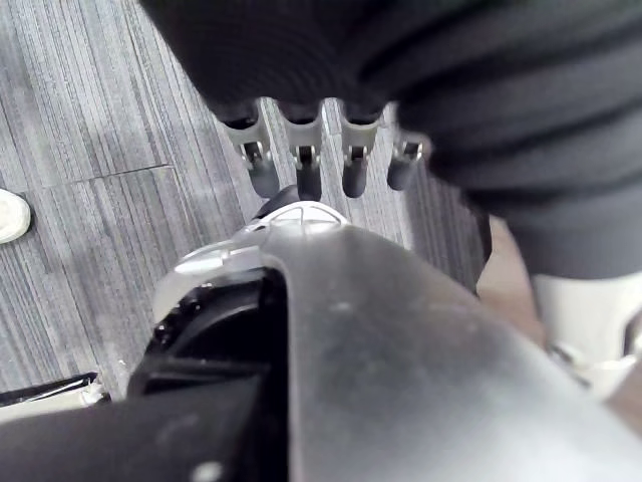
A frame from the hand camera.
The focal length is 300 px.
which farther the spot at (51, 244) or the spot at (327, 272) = spot at (51, 244)
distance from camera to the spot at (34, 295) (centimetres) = 52.7
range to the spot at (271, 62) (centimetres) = 7.0
